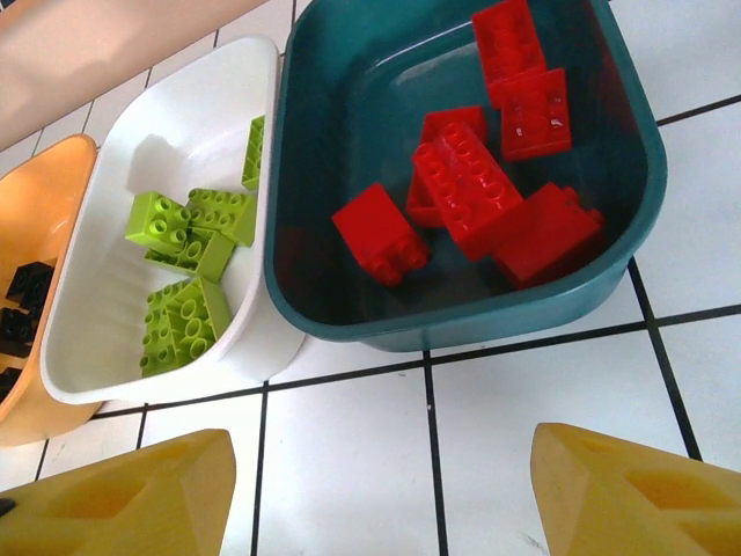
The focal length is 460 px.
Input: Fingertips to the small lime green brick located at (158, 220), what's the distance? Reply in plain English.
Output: Straight-line range from the fingertips to the small lime green brick located at (158, 220): 25.5 centimetres.
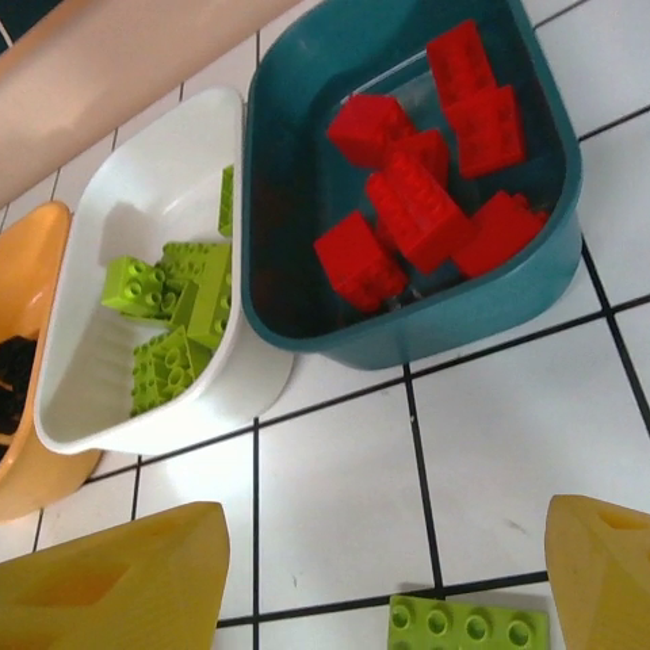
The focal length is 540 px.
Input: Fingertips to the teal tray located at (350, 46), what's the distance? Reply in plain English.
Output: Straight-line range from the fingertips to the teal tray located at (350, 46): 34.5 centimetres.
